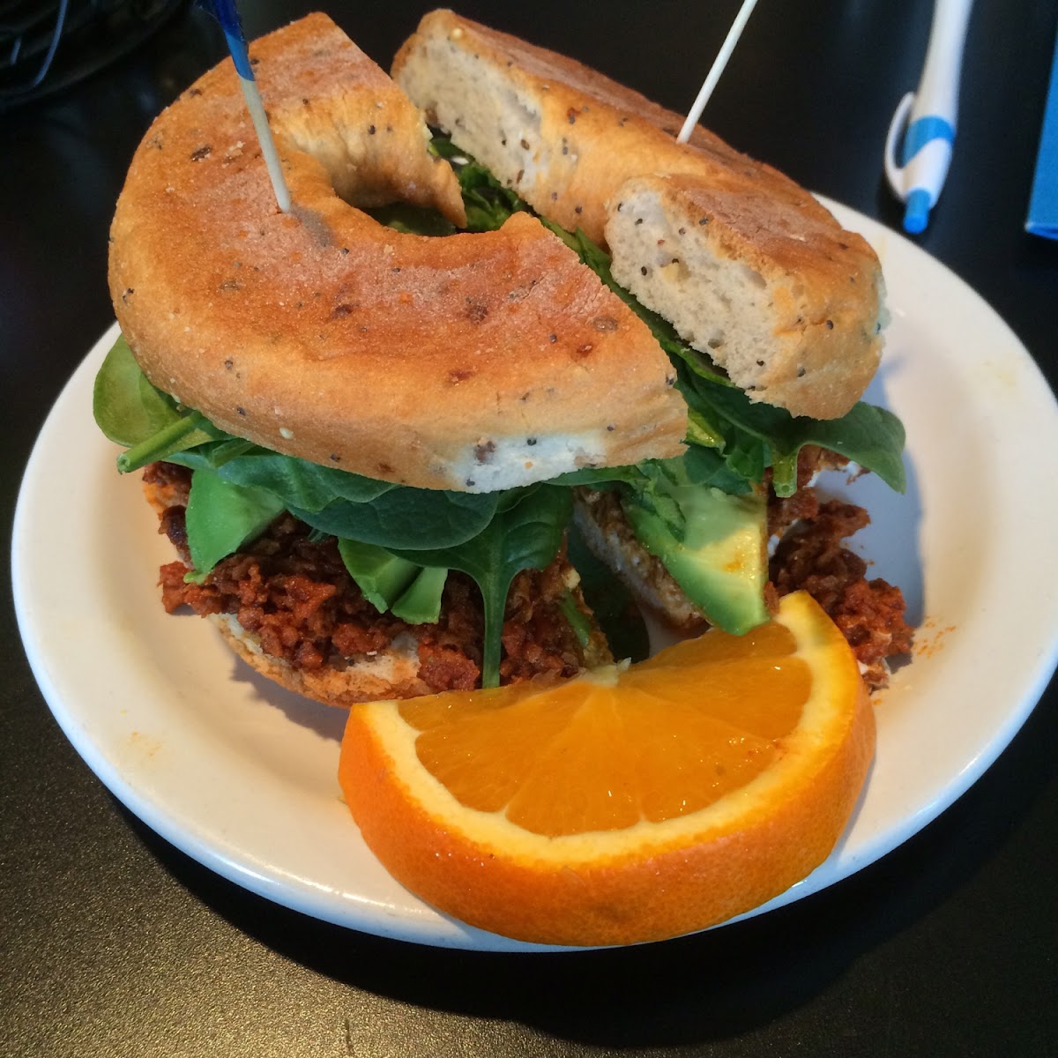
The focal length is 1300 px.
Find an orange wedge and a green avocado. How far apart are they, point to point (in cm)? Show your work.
Orange wedge: pixel (622, 787), depth ≈ 18.0 cm
Green avocado: pixel (711, 550), depth ≈ 22.5 cm
Gap in the image plane ≈ 3.7 cm
Depth gap = 22.5 - 18.0 = 4.5 cm
Distance = √(gap in the image plane² + depth gap²) = √(3.7² + 4.5²) = 5.8 cm
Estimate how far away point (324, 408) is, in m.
0.184
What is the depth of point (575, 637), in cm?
22.3
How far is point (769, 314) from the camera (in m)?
0.195
